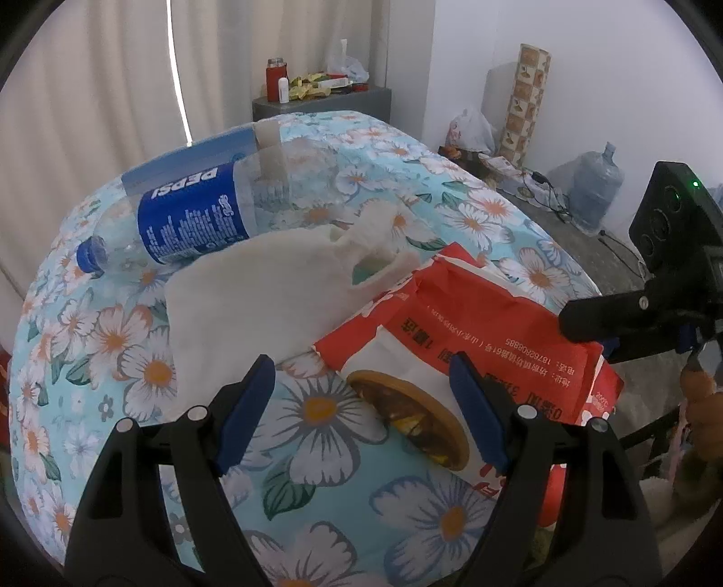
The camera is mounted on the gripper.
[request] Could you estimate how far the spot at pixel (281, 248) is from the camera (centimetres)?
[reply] 14.8 cm
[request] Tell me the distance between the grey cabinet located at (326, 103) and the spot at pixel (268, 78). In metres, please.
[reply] 0.268 m
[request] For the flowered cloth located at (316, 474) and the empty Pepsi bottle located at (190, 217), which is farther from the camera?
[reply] the empty Pepsi bottle
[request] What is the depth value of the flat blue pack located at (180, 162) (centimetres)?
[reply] 17.8 cm
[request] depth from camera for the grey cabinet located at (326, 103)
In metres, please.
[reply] 0.853 m
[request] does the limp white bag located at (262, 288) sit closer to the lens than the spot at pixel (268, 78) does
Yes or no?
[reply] yes
